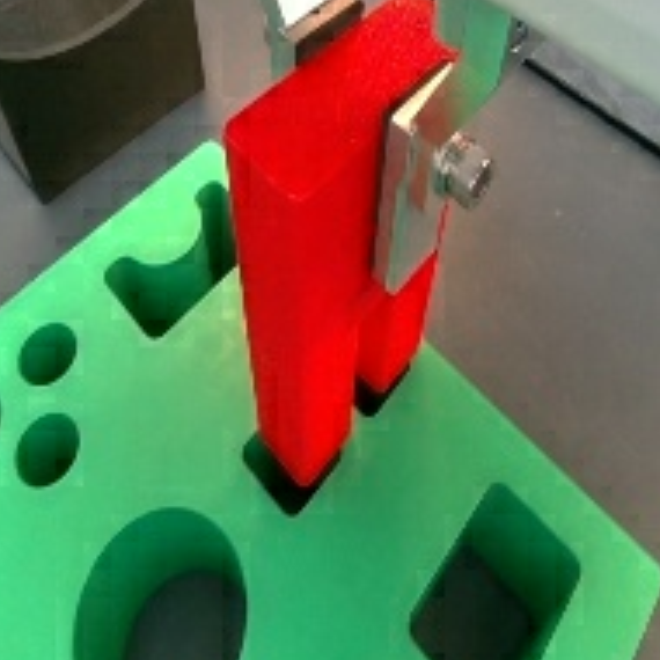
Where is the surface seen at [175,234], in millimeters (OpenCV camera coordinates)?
(-67, -31, 236)

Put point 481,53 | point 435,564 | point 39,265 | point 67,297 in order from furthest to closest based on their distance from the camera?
point 39,265, point 67,297, point 435,564, point 481,53

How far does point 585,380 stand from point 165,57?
273 millimetres

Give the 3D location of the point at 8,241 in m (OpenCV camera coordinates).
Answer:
(-0.178, -0.037, 0.296)

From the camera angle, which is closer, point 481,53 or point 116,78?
point 481,53

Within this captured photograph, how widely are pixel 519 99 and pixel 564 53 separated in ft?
0.16

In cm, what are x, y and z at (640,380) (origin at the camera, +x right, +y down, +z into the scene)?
(15.2, 1.8, 26.7)

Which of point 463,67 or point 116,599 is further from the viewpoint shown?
point 116,599

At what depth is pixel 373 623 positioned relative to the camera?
0.549ft

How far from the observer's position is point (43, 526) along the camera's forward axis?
178mm

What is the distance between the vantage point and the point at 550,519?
0.602 feet

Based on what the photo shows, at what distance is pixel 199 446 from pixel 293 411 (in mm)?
53

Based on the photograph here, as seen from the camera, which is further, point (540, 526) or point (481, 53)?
point (540, 526)

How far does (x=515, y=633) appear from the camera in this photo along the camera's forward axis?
8.41 inches

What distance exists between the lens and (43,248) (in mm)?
295

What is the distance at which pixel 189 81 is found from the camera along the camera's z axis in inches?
13.78

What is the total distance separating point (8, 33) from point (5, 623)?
0.28 m

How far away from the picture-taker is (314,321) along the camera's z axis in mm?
133

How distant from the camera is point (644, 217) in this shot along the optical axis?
12.45 inches

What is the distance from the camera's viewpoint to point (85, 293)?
0.723 ft

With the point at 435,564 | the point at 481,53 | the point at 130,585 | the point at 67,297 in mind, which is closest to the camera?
the point at 481,53

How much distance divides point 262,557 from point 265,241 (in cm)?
8.8

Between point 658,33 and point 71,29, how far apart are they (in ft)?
1.24
